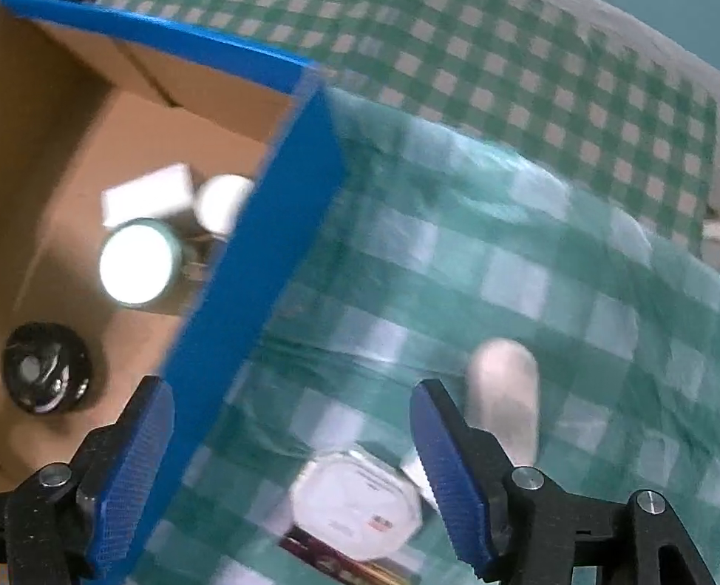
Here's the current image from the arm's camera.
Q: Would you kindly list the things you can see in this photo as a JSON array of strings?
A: ["cardboard box", "checked cloth", "shiny black round object", "jar-like object with a round white top", "white block", "white round object", "octagonal white container", "dark flat packet", "pale rounded oblong object", "gripper fingers"]
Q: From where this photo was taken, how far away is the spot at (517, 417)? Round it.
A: 21 cm
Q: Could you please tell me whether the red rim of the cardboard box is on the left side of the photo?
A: The cardboard box is on the left, but its rim is blue rather than red.
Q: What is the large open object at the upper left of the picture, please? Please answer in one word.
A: Box
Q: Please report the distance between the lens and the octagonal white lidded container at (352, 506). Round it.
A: 22 cm
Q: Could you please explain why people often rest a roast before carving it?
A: Resting lets the juices settle back through the meat, so less runs out when it is carved.
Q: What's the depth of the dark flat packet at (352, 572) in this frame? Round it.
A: 22 cm
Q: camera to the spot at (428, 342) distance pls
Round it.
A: 24 cm
